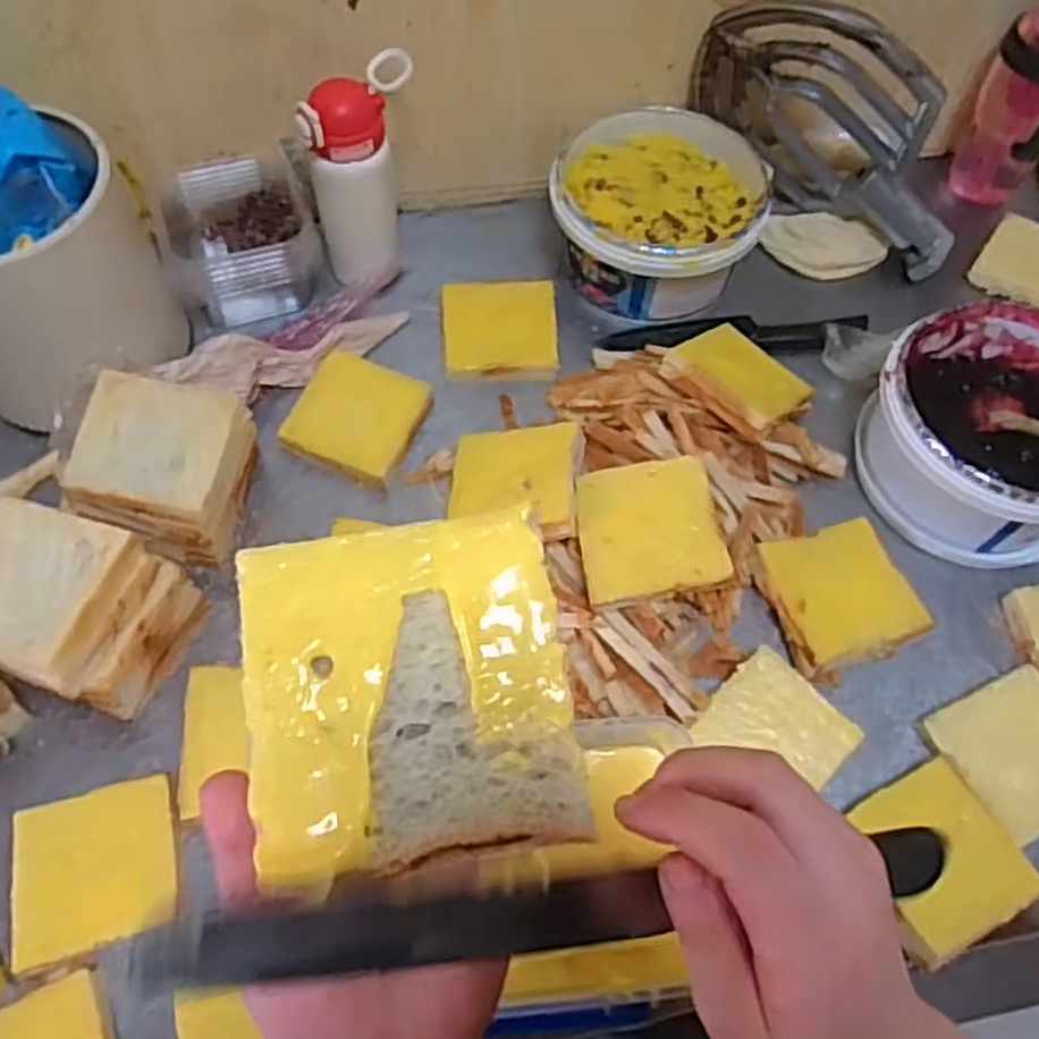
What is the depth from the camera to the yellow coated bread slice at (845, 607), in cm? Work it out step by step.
Edge pixels: (819, 530), (875, 656)
Real span across the line of sight ~ 11.3 cm
Span in the image = sqrt((875 - 819)**2 + (656 - 530)**2) = 138 px
Focal length ~ 880 px
Distance from the camera = focal length * real span / span in the image = 880 * 11.3 / 138 = 72.1 cm
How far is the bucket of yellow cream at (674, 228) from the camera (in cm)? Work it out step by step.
Edge pixels: (549, 205), (770, 205)
Real span across the line of sight ~ 22.2 cm
Span in the image = 770 - 549 = 221 px
Distance from the camera = focal length * real span / span in the image = 880 * 22.2 / 221 = 88.4 cm
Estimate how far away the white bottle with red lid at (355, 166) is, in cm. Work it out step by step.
Edge pixels: (382, 49), (362, 283)
Real span across the line of sight ~ 21.7 cm
Span in the image = sqrt((382 - 362)**2 + (283 - 49)**2) = 235 px
Distance from the camera = focal length * real span / span in the image = 880 * 21.7 / 235 = 81.3 cm
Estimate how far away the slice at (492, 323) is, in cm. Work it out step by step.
Edge pixels: (441, 328), (557, 328)
Real span across the line of sight ~ 11.3 cm
Span in the image = 557 - 441 = 116 px
Distance from the camera = focal length * real span / span in the image = 880 * 11.3 / 116 = 85.7 cm
